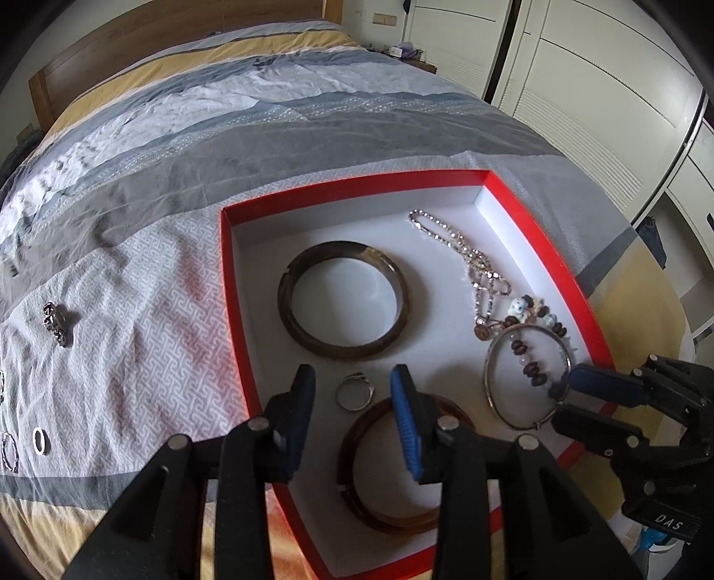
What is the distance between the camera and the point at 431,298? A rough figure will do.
The point at 431,298 sits about 17 cm away.
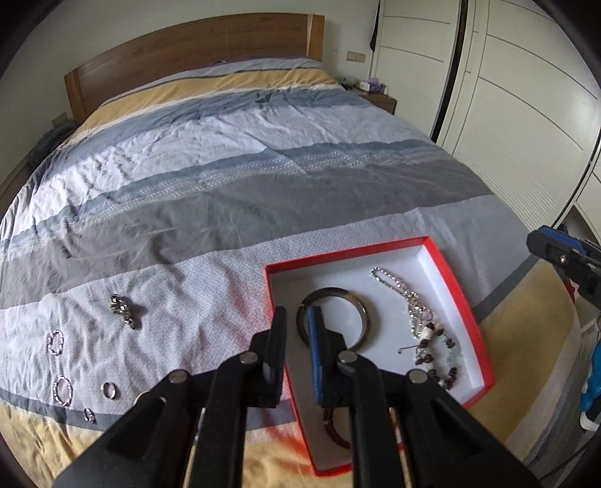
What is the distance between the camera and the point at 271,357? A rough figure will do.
The point at 271,357 sits about 8 cm away.
